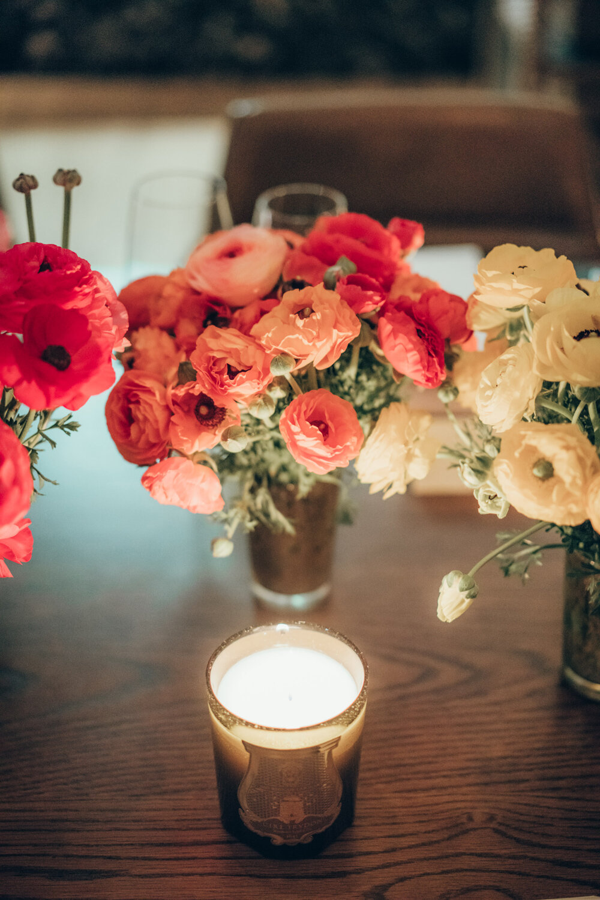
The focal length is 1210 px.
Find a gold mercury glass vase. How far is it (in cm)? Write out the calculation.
Position in the image: (297, 552)
Edges: (279, 609), (317, 481)
Span in pixels = √((317 − 279)² + (609 − 481)²) = 134 px
Physical span ≈ 9.6 cm
Distance from the camera = focal length × physical span / span in pixels = 1210 × 9.6 / 134 = 86.7 cm
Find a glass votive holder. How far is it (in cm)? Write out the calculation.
Position in the image: (287, 735)
Edges: (287, 624), (287, 858)
Span in pixels = 858 − 624 = 234 px
Physical span ≈ 13.3 cm
Distance from the camera = focal length × physical span / span in pixels = 1210 × 13.3 / 234 = 68.8 cm
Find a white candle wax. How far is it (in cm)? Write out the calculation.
Position in the image: (288, 687)
Edges: (216, 691), (360, 685)
Span in pixels = √((360 − 216)² + (691 − 685)²) = 144 px
Physical span ≈ 8.5 cm
Distance from the camera = focal length × physical span / span in pixels = 1210 × 8.5 / 144 = 71.4 cm
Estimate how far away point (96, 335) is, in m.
0.639
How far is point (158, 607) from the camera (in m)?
0.880
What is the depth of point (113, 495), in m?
1.011
